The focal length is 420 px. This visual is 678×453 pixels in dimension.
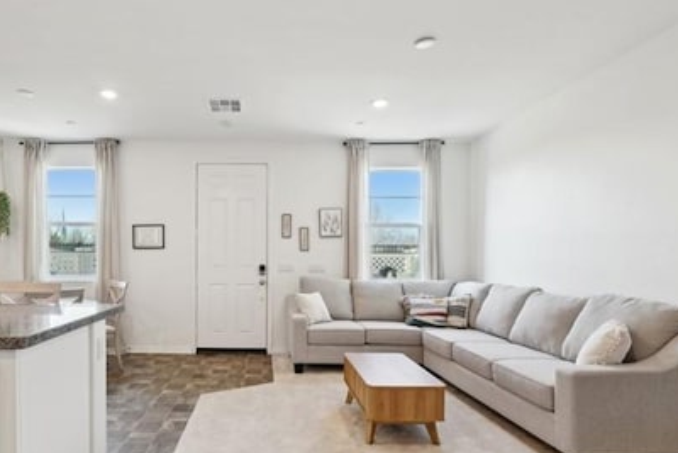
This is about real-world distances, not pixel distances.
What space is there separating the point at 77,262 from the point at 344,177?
11.9ft

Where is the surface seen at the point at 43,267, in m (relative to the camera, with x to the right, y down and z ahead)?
(-3.78, 0.51, 4.79)

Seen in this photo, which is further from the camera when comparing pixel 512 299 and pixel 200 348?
pixel 200 348

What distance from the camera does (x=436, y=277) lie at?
221 inches

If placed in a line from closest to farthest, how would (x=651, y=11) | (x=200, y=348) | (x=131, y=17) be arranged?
(x=131, y=17) → (x=651, y=11) → (x=200, y=348)

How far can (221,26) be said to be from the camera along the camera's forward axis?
2654 millimetres

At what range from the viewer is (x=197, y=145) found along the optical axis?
527 cm

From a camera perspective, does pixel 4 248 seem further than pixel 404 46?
Yes

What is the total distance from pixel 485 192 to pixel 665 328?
113 inches

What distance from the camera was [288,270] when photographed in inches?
212

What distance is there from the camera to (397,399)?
2767 millimetres

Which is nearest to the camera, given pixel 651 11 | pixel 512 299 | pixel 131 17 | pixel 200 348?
pixel 131 17

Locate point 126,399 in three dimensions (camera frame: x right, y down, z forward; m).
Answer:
(-1.82, 1.48, 3.26)

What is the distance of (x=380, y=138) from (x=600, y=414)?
149 inches

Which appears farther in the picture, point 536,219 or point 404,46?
point 536,219

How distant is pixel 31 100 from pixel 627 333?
5021mm

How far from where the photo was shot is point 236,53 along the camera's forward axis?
9.93 feet

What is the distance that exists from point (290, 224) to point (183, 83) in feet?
7.81

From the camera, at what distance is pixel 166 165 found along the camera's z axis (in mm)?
5168

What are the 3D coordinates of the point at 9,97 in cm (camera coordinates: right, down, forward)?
(-307, -120, 352)

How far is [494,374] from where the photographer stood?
3264mm

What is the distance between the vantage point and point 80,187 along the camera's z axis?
5026 mm

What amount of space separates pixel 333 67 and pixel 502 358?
2533mm
